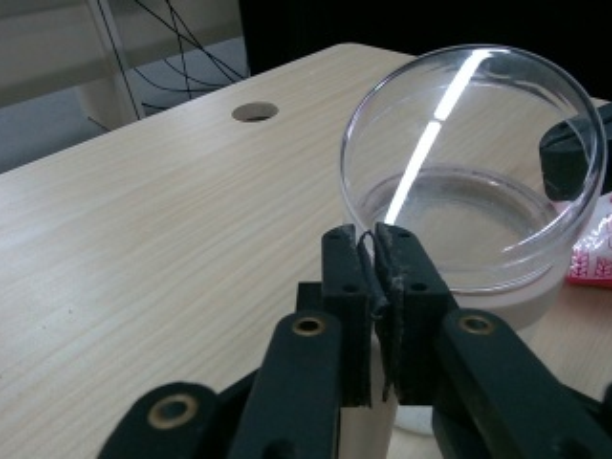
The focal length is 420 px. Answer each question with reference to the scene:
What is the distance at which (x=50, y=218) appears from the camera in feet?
1.052

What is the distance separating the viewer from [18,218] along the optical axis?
323mm

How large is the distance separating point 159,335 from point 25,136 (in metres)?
2.068

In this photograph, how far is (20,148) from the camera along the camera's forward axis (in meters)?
1.809

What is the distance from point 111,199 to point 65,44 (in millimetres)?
1339

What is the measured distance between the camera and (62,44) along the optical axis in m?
1.371

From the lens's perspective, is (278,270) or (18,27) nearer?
(278,270)

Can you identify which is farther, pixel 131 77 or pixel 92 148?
pixel 131 77

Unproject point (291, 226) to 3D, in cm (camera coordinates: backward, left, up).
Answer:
(-29.6, 1.0, 0.2)

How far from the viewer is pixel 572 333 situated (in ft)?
0.695

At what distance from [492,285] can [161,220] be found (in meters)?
0.257

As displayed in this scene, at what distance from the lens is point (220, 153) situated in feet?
1.254

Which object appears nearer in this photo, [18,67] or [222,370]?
[222,370]

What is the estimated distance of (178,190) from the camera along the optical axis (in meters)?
0.340

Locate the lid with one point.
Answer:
(463, 144)

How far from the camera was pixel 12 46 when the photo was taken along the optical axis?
51.23 inches

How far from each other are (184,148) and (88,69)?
51.95 inches

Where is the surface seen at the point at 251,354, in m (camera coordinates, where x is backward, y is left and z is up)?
(-0.218, 0.028, -0.065)
